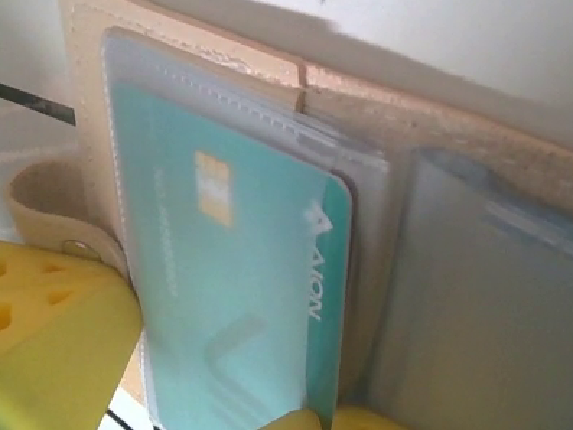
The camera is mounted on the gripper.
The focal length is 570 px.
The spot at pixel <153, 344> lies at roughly 12.8 centimeters from the camera.
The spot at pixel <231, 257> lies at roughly 9.3 centimeters from the camera.
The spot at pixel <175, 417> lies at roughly 13.4 centimeters from the camera.
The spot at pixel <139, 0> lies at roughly 9.5 centimeters from the camera.
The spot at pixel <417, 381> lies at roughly 7.7 centimeters from the camera.
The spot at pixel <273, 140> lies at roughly 7.8 centimeters from the camera.
